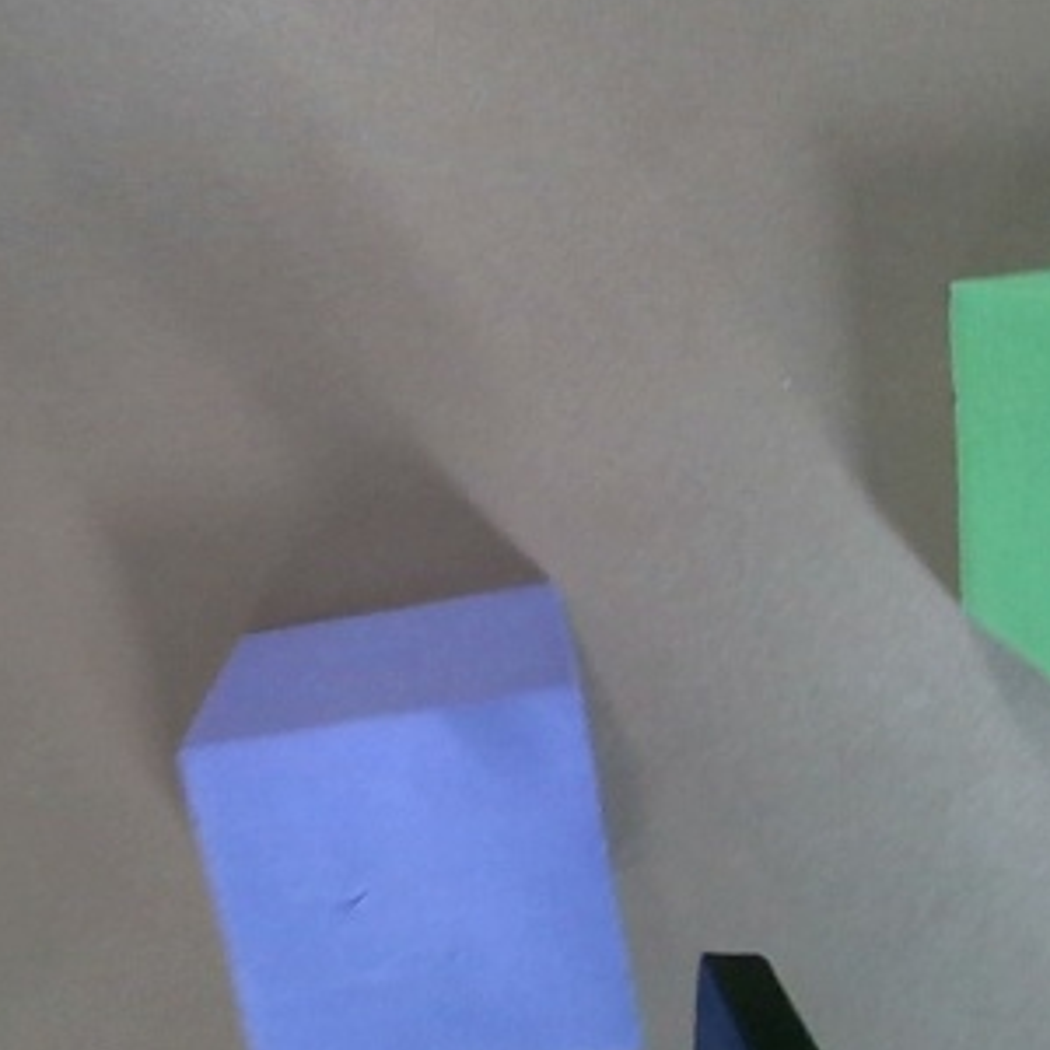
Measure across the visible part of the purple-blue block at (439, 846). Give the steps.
Real size ≈ 5.9 cm
Edge pixels: (211, 886), (600, 819)
Apparent size = √((600 - 211)² + (886 - 819)²) = 395 px
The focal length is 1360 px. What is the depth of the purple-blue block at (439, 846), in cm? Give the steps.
Distance from the camera = focal length × real size / apparent size = 1360 × 5.9 / 395 = 20.3 cm
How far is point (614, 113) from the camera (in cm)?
23.3
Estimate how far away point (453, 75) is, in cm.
23.3
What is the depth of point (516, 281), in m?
0.240
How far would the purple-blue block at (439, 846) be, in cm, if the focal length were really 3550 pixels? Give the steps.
Distance from the camera = focal length × real size / apparent size = 3550 × 5.9 / 395 = 53.0 cm
